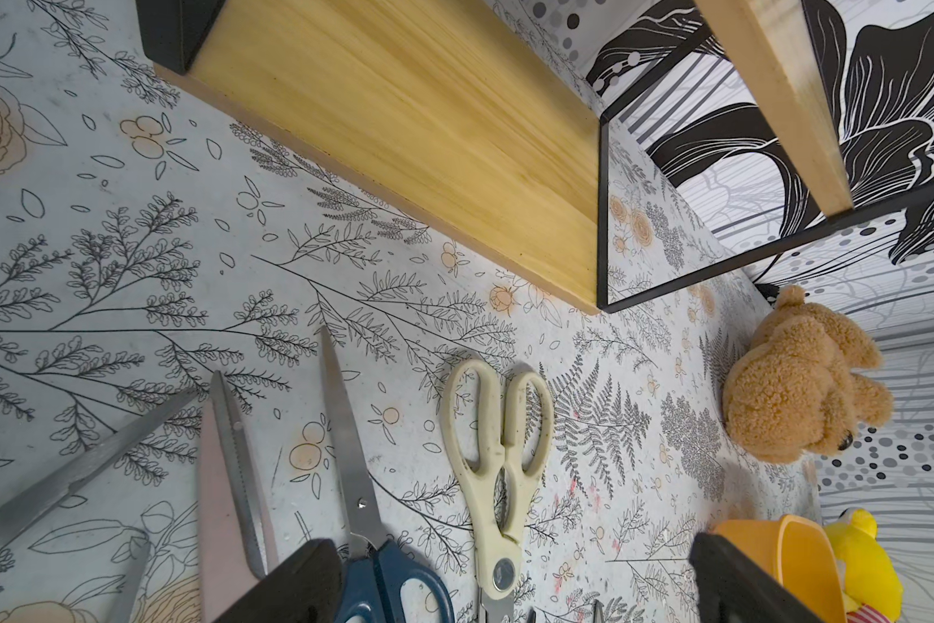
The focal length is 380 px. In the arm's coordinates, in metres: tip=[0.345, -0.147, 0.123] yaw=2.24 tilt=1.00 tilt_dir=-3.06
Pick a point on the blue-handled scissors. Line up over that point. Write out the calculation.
Blue-handled scissors: pixel (378, 572)
Where the gripper would land: (356, 514)
Error right in the image ≈ 0.012 m
Error up in the image ≈ -0.024 m
Image right, in the arm's axes = (cos(yaw), sin(yaw)) = (cos(2.24), sin(2.24)) = (-0.620, 0.784)
Image up, in the arm's axes = (-sin(yaw), cos(yaw)) = (-0.784, -0.620)
Move = error right × image right + error up × image up = 0.012 × (-0.620, 0.784) + (-0.024) × (-0.784, -0.620) = (0.011, 0.024) m
Goal = tip + move = (0.345, -0.147) + (0.011, 0.024) = (0.356, -0.123) m
Distance to move = √(0.011² + 0.024²) = 0.026 m
Lined up before the move (within 0.02 m)? 0.026 ≥ 0.02, so no
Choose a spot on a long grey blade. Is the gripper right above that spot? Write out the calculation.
Long grey blade: pixel (227, 412)
Where the gripper would land: (356, 514)
Error right in the image ≈ -0.054 m
Error up in the image ≈ 0.038 m
Image right, in the arm's axes = (cos(yaw), sin(yaw)) = (cos(2.24), sin(2.24)) = (-0.620, 0.784)
Image up, in the arm's axes = (-sin(yaw), cos(yaw)) = (-0.784, -0.620)
Move = error right × image right + error up × image up = -0.054 × (-0.620, 0.784) + 0.038 × (-0.784, -0.620) = (0.004, -0.066) m
Goal = tip + move = (0.345, -0.147) + (0.004, -0.066) = (0.349, -0.213) m
Distance to move = √(0.004² + (-0.066)²) = 0.066 m
Lined up (within 0.02 m)? 0.066 ≥ 0.02, so no
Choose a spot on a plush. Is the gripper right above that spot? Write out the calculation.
Plush: pixel (796, 398)
Where the gripper would land: (356, 514)
Error right in the image ≈ 0.395 m
Error up in the image ≈ 0.079 m
Image right, in the arm's axes = (cos(yaw), sin(yaw)) = (cos(2.24), sin(2.24)) = (-0.620, 0.784)
Image up, in the arm's axes = (-sin(yaw), cos(yaw)) = (-0.784, -0.620)
Move = error right × image right + error up × image up = 0.395 × (-0.620, 0.784) + 0.079 × (-0.784, -0.620) = (-0.307, 0.261) m
Goal = tip + move = (0.345, -0.147) + (-0.307, 0.261) = (0.038, 0.114) m
Distance to move = √((-0.307)² + 0.261²) = 0.403 m
Lined up (within 0.02 m)? 0.403 ≥ 0.02, so no
